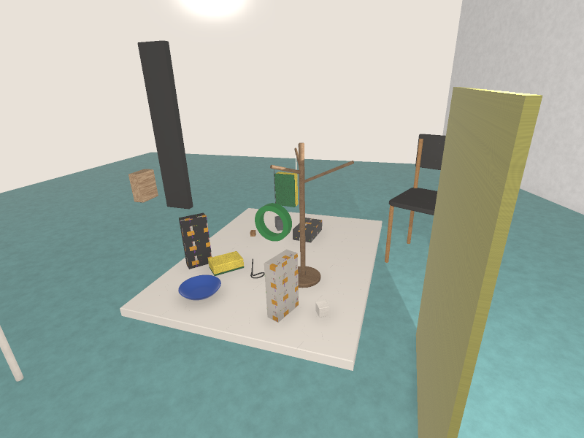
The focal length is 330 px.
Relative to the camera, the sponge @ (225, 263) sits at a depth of 1091 millimetres.
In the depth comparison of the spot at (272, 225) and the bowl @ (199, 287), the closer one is the bowl @ (199, 287).
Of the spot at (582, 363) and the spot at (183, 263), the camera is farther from the spot at (582, 363).
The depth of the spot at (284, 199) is 1139 millimetres.
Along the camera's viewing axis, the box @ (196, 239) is 1108 millimetres out.
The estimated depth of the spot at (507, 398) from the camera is 1318 millimetres.
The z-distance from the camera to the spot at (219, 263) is 1087 millimetres.
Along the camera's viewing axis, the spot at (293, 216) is 1561 millimetres out.
